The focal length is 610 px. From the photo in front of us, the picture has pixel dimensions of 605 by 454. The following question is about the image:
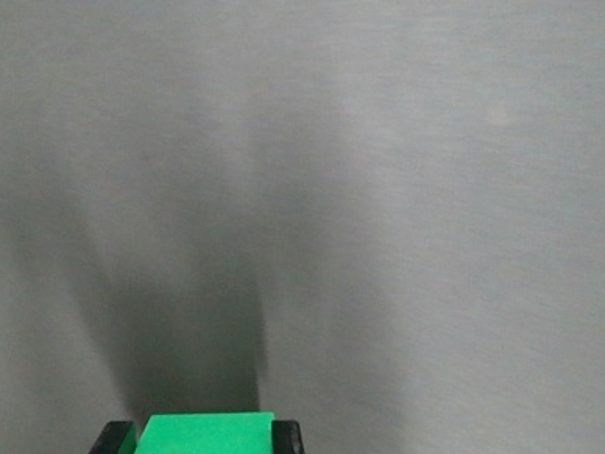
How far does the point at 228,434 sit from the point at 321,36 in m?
0.106

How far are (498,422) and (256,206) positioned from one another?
0.092 metres

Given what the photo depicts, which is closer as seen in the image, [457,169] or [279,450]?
[279,450]

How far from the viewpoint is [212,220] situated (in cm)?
16.8

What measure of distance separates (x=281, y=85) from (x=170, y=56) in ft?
0.101

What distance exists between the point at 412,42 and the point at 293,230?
5.8cm

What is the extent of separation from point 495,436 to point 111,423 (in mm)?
108

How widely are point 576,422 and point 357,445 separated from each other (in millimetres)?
61

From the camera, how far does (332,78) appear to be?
0.535 feet

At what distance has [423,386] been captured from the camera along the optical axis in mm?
174

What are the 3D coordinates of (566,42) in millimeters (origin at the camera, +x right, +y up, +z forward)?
(66, 46, 162)

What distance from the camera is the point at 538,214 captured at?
0.168m

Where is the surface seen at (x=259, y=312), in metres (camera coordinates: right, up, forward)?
(-0.012, -0.025, 0.172)

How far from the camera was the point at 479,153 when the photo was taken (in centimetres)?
16.6

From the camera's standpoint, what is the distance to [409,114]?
16.4 cm

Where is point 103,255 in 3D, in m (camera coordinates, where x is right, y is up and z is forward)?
(-0.057, -0.008, 0.169)

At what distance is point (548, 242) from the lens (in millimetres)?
169

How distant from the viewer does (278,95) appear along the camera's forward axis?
0.164 m

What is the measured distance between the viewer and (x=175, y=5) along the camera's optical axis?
6.31 inches

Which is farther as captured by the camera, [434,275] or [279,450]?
[434,275]

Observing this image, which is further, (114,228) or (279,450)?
(114,228)
